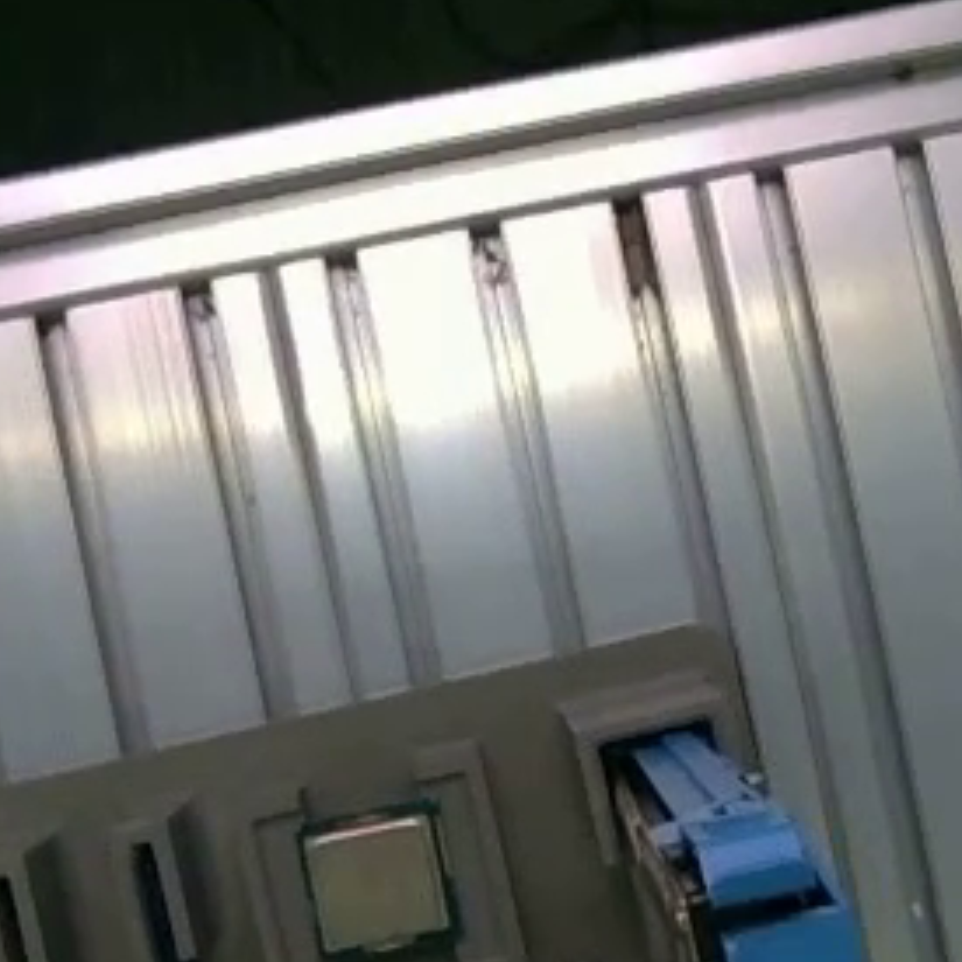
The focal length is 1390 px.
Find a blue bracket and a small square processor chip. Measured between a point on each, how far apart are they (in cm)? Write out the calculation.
Blue bracket: at (753, 932), depth ≈ 21.7 cm
Small square processor chip: at (372, 879), depth ≈ 35.2 cm
Difference across the image ≈ 8.2 cm
Depth difference = 35.2 − 21.7 = 13.5 cm
Distance = √(difference across the image² + depth difference²) = √(8.2² + 13.5²) = 15.8 cm
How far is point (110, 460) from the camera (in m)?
0.375
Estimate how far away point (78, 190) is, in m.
0.375
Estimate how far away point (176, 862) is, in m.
0.342
